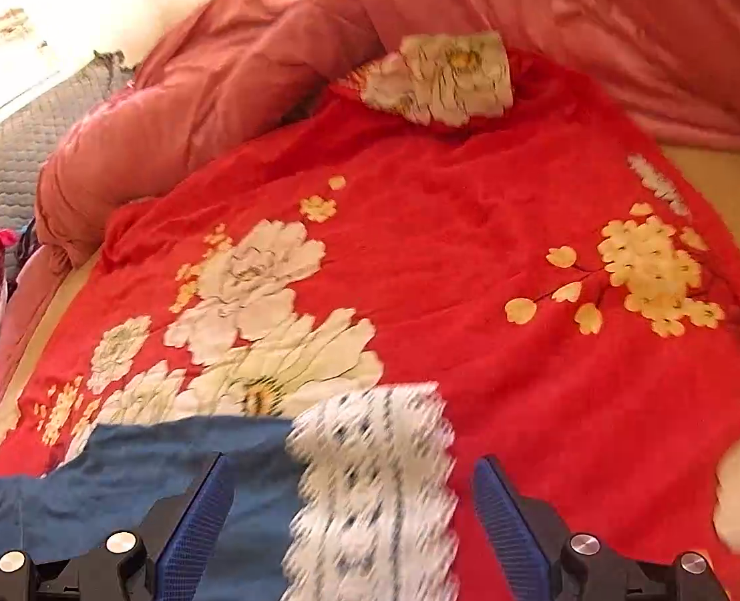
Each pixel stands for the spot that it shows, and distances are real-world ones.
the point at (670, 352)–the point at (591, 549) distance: 135 mm.
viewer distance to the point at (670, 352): 153 mm.
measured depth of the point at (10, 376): 633 mm.
